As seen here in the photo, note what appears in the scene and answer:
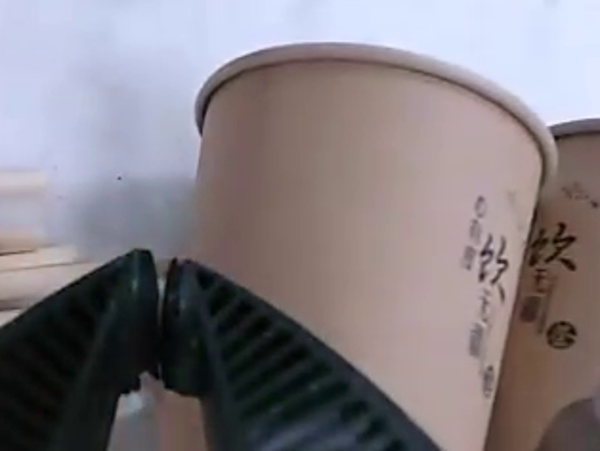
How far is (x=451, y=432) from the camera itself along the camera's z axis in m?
0.150

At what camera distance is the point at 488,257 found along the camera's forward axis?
0.157m

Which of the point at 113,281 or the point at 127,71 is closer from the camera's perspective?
the point at 113,281

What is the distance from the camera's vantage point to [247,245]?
15.3 cm

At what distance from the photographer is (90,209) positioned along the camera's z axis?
0.196 m

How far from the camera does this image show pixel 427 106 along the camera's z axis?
0.152 meters

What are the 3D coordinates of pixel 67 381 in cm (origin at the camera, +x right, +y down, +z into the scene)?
(-2.8, 1.9, 10.4)

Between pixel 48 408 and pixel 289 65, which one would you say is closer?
pixel 48 408

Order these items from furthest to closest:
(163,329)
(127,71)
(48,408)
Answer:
(127,71)
(163,329)
(48,408)

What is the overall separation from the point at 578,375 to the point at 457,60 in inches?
4.72

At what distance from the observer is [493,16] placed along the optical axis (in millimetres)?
276

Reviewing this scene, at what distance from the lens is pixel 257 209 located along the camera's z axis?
15.3 centimetres

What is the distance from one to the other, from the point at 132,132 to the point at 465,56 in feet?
0.363

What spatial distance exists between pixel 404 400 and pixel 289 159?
0.044m

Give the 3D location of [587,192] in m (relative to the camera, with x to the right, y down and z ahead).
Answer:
(0.059, -0.007, 0.186)

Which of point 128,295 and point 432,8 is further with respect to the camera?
point 432,8

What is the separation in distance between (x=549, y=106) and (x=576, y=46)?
0.095ft

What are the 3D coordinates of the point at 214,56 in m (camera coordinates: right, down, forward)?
(-0.022, -0.045, 0.227)

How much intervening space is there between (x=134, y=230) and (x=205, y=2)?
0.236 ft

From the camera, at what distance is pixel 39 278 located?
0.587ft

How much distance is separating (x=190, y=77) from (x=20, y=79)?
0.145 ft

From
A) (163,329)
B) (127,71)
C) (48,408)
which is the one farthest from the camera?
(127,71)

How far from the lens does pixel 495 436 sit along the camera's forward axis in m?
0.171
